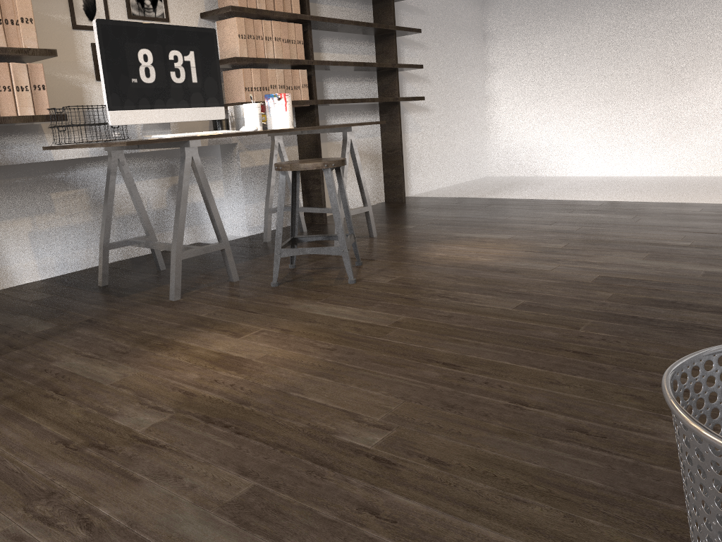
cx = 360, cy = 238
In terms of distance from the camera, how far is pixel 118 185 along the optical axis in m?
3.45

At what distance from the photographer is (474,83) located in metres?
6.22

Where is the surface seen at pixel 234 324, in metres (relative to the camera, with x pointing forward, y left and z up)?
(2.21, 0.45, -0.31)

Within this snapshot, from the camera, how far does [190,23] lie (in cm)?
355

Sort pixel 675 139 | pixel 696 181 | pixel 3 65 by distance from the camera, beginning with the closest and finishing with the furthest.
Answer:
pixel 3 65 < pixel 696 181 < pixel 675 139

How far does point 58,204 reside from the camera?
320 cm

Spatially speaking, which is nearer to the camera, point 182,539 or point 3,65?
point 182,539

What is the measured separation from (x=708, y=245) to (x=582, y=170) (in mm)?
3207

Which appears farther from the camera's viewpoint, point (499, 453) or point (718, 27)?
point (718, 27)

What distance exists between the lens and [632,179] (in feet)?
17.9

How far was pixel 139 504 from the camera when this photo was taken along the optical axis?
118 cm

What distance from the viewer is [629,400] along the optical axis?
1.44 m

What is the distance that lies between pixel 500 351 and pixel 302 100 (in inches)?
101

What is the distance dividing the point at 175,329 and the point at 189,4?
2.14 meters

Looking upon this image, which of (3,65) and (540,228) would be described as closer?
(3,65)

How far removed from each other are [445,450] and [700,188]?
4175 mm

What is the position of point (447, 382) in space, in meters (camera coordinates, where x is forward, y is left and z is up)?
(1.61, -0.22, -0.37)

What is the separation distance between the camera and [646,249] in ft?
9.42

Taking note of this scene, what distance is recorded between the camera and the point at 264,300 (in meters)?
2.49

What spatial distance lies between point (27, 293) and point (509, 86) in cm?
485

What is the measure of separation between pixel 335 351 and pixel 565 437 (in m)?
0.77

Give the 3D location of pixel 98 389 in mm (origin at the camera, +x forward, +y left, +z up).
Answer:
(1729, 727, -417)

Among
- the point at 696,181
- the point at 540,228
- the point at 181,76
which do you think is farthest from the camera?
the point at 696,181
